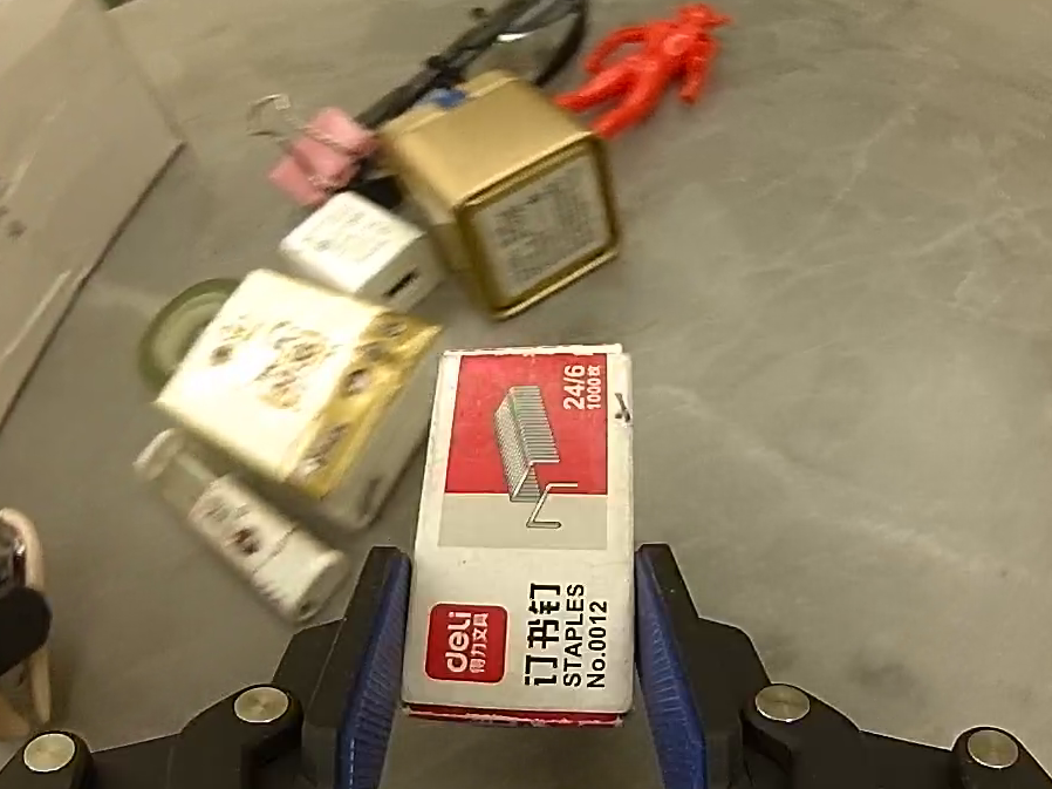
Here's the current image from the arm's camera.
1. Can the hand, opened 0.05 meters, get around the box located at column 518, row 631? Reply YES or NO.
YES.
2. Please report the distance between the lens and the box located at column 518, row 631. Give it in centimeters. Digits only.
11.1
